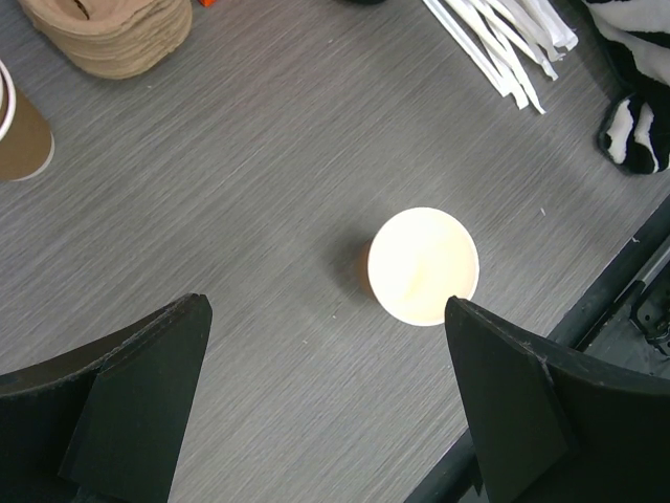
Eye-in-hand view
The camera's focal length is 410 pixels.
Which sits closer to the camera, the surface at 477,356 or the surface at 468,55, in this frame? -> I'd say the surface at 477,356.
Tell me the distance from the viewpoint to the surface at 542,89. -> Roughly 44.8 cm.
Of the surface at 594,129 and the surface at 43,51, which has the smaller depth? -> The surface at 43,51 is in front.
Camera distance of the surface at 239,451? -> 35.6 cm from the camera.
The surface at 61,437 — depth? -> Maybe 6.8 cm.
